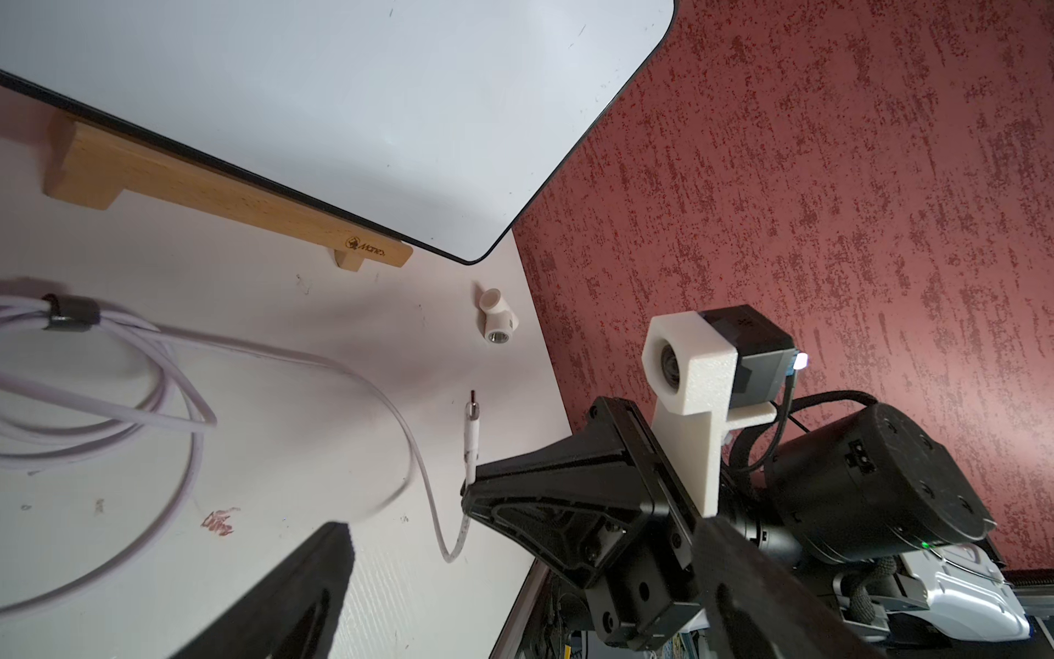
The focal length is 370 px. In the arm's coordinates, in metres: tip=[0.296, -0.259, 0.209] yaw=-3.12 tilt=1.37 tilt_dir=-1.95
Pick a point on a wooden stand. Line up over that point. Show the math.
Wooden stand: at (100, 163)
Where the gripper would land: (142, 580)
Offset right in the picture ≈ -0.104 m
Offset up in the picture ≈ 0.127 m
Picture right, in the arm's axes = (cos(yaw), sin(yaw)) = (cos(-3.12), sin(-3.12)) = (-1.000, -0.022)
Picture up, in the arm's axes = (-sin(yaw), cos(yaw)) = (0.022, -1.000)
Move = offset right * picture right + offset up * picture up = -0.104 * (-1.000, -0.022) + 0.127 * (0.022, -1.000) = (0.107, -0.125) m
Goal = tip + move = (0.296, -0.259) + (0.107, -0.125) = (0.403, -0.384) m
Distance to move = sqrt(0.107^2 + (-0.125)^2) = 0.165 m
Lined up before moving (within 0.02 m)? 0.165 >= 0.02, so no
